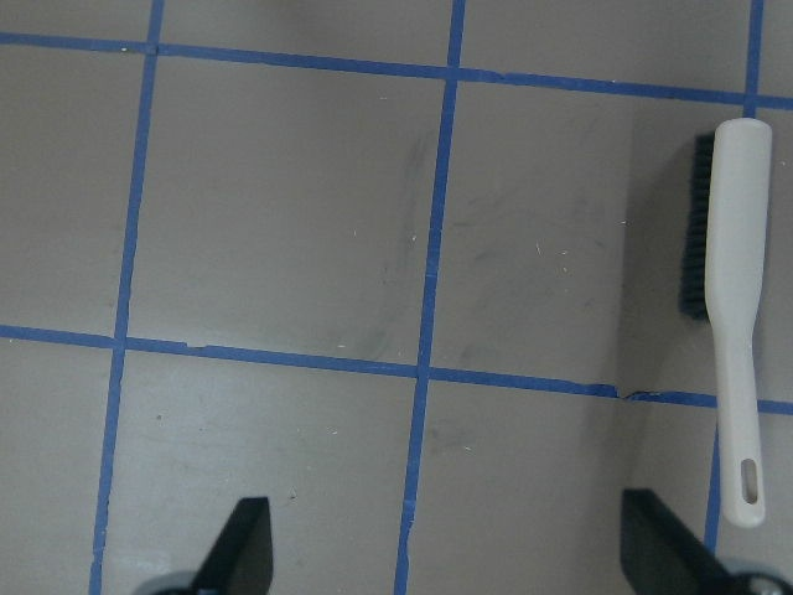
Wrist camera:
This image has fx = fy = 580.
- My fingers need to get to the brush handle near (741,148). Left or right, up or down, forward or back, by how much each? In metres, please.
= right 0.224, up 0.138 and forward 0.257
